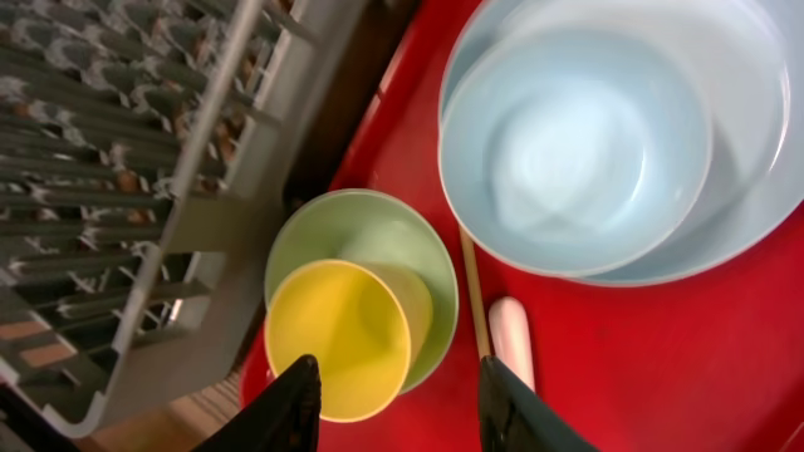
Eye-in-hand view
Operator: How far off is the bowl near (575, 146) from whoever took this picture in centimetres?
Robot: 23.1
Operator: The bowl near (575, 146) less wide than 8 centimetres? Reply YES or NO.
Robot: NO
